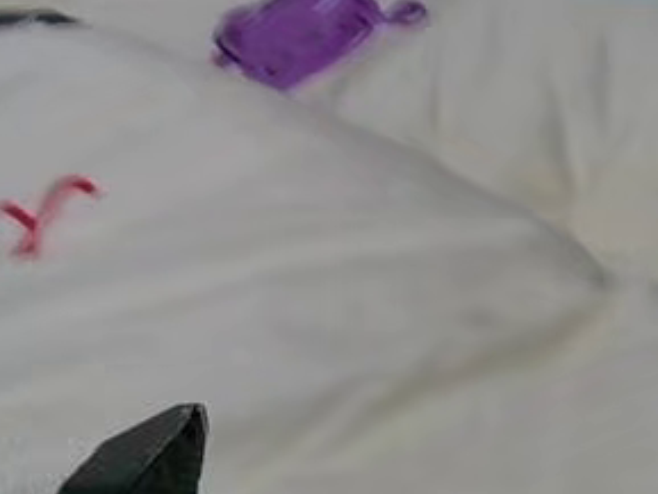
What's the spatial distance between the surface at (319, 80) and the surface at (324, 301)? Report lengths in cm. 22.1 centimetres
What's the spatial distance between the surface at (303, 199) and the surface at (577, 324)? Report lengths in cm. 9.0 centimetres
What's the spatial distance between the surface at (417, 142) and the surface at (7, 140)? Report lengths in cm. 15.6 centimetres
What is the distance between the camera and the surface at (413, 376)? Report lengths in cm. 20.7 centimetres
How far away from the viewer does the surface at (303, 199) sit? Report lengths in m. 0.264 metres
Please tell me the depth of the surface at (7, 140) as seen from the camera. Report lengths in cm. 34.1 centimetres
